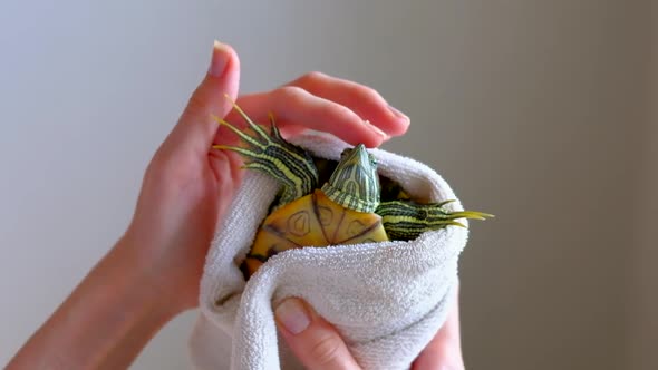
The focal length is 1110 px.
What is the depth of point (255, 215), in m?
0.56
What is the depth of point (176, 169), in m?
0.62
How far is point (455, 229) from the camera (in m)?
0.55
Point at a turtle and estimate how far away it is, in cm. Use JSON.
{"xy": [329, 197], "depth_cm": 53.5}
